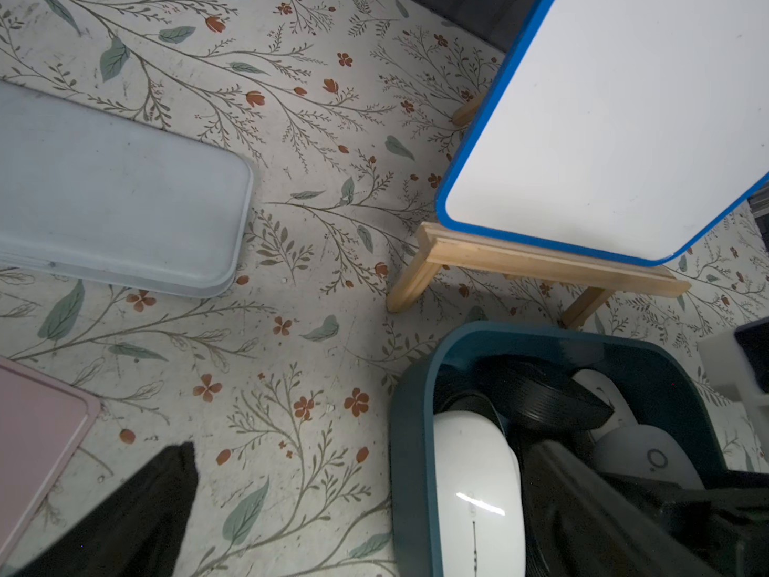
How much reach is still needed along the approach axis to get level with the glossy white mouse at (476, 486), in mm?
~52 mm.

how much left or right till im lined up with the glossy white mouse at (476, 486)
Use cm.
Right 6.2 cm.

